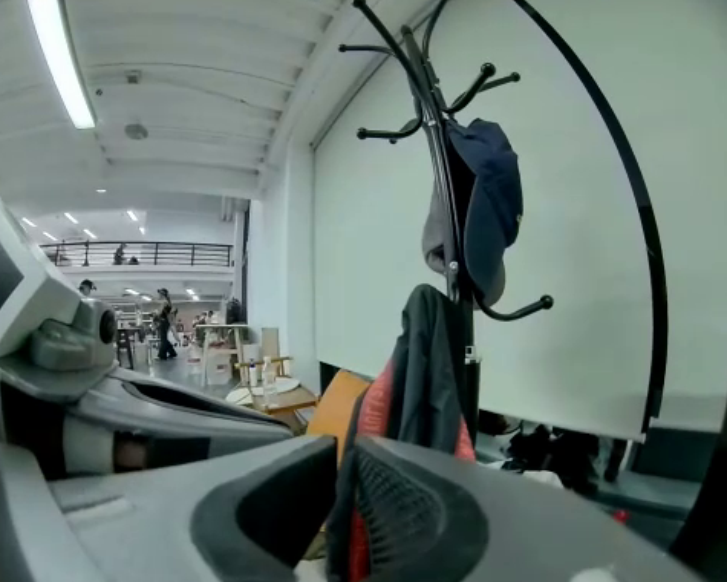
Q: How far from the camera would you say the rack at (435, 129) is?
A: 0.336 m
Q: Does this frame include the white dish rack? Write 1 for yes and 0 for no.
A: 0
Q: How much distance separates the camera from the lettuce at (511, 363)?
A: no lettuce visible
